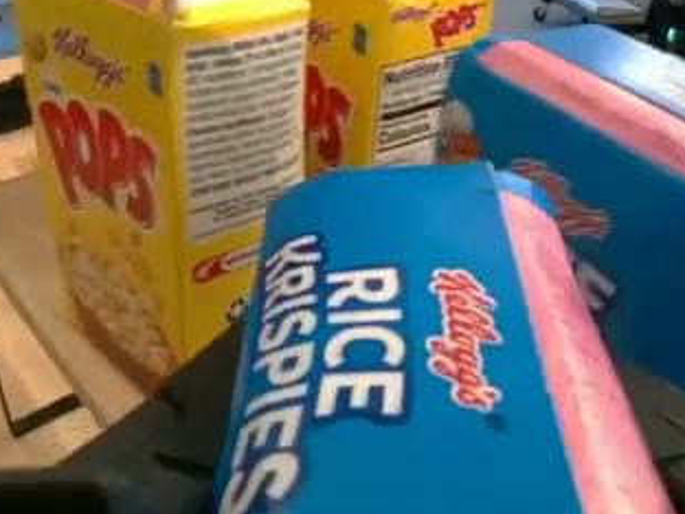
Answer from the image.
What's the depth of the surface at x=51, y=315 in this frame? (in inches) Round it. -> 10 inches
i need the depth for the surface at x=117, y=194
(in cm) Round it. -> 18 centimeters
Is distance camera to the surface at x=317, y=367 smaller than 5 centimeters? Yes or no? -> no
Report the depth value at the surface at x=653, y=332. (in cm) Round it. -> 11 centimeters
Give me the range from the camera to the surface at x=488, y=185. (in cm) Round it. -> 9 centimeters
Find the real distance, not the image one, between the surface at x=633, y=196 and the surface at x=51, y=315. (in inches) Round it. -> 8 inches
